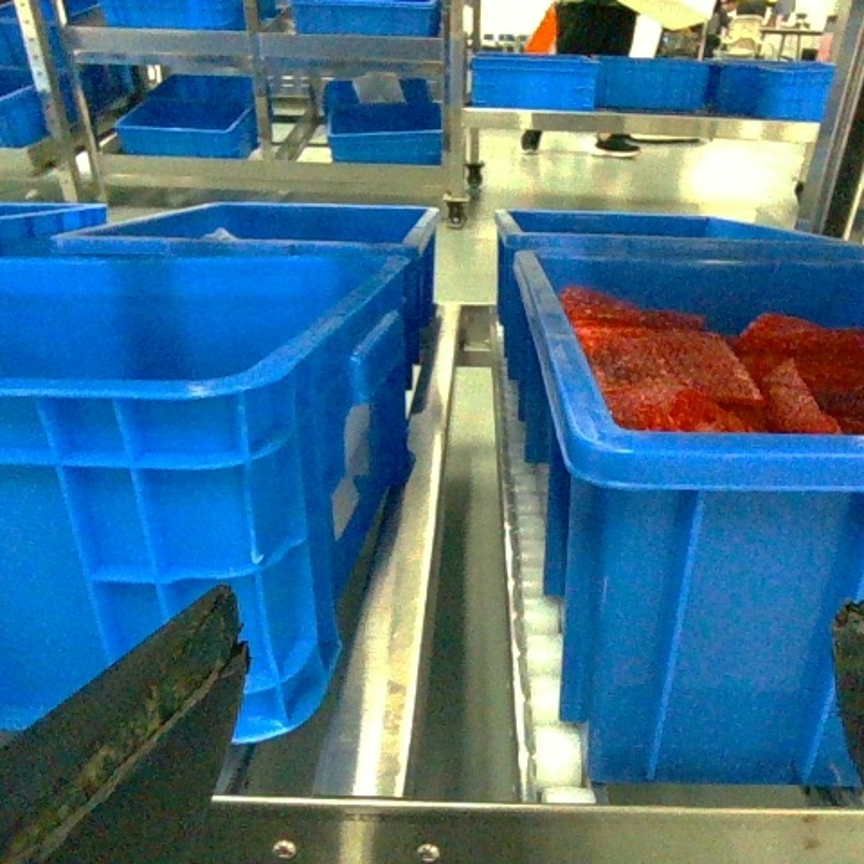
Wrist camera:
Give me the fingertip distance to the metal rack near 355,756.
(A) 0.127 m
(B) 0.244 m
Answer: (B)
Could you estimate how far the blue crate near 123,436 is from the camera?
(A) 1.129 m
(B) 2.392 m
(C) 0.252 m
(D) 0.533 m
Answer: (C)
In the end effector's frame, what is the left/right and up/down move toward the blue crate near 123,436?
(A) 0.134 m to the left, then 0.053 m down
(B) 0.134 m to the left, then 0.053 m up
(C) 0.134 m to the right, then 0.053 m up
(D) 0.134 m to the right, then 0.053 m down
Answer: (A)
